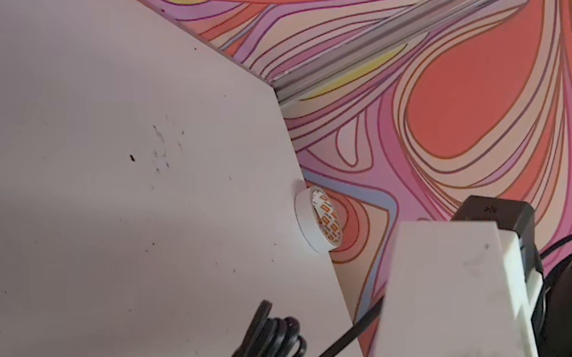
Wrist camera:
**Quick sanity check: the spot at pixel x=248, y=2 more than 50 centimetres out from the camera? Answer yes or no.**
Yes.

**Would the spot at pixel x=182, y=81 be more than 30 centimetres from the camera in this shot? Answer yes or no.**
Yes.

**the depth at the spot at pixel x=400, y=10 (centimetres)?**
It's roughly 78.5 centimetres from the lens.

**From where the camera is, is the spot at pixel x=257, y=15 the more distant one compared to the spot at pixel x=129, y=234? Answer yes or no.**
Yes.

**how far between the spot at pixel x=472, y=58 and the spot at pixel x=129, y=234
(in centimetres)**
Straight line: 56.3 centimetres.

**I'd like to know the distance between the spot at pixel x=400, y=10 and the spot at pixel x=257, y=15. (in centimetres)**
Just about 23.3 centimetres.

